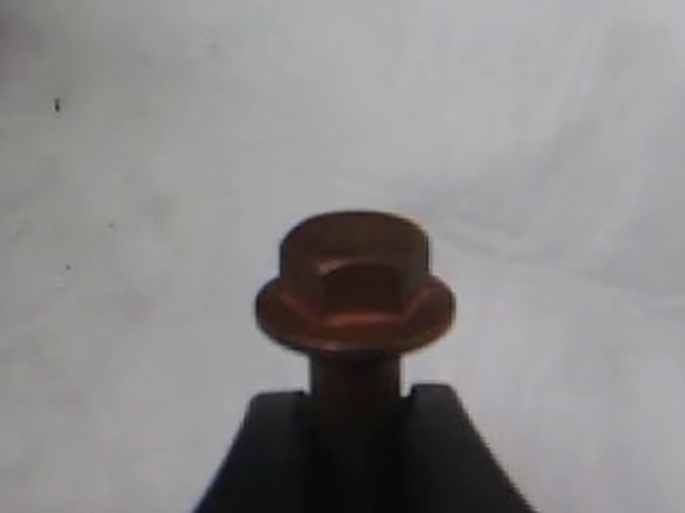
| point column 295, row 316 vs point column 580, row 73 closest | point column 295, row 316 |
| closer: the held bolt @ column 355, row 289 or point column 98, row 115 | held bolt @ column 355, row 289 |
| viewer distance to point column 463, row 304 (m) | 0.244 |
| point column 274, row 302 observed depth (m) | 0.102 |
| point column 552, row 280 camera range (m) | 0.244 |
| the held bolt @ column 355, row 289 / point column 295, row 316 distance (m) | 0.006 |
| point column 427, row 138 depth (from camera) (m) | 0.243 |
